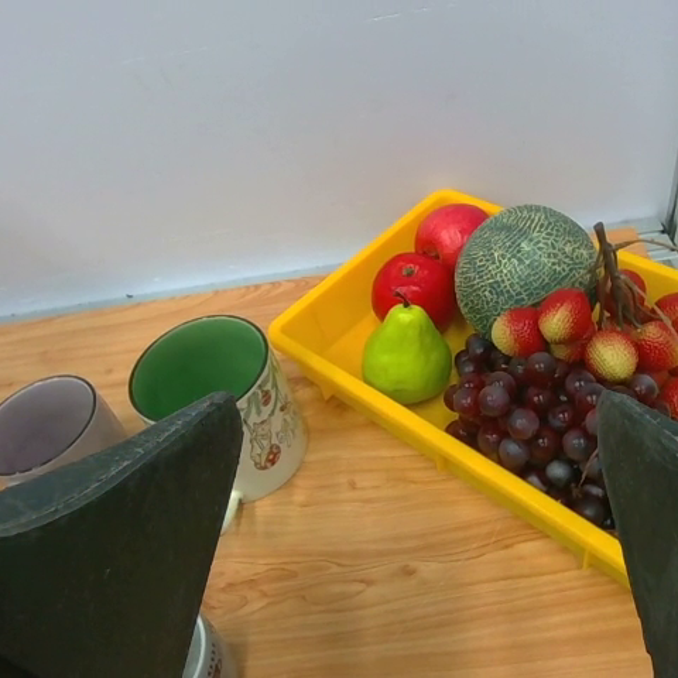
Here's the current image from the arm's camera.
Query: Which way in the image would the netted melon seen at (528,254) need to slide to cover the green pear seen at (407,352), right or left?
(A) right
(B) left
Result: (B) left
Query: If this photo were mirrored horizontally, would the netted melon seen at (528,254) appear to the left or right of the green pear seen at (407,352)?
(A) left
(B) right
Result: (A) left
